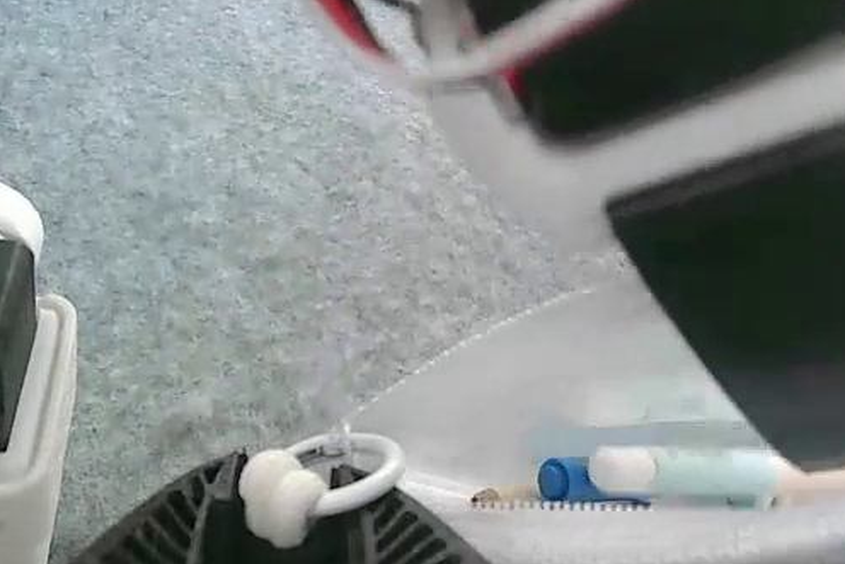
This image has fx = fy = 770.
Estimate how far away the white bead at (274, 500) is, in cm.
11.5
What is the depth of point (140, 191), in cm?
36.7
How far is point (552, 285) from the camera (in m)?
0.404
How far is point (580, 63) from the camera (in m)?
0.076
